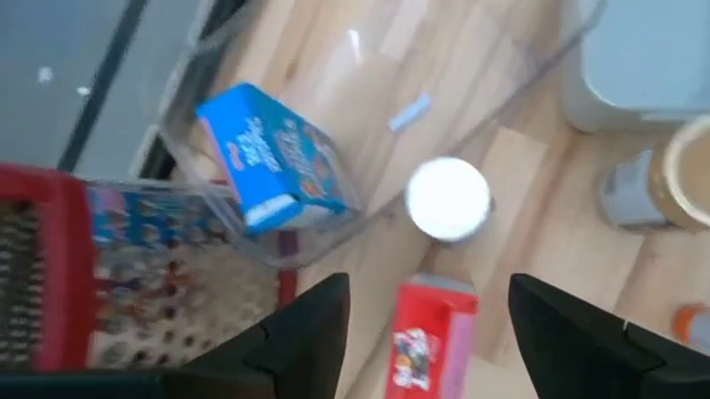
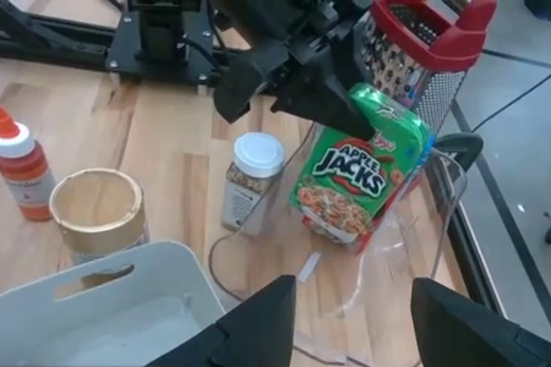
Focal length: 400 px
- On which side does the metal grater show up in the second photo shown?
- right
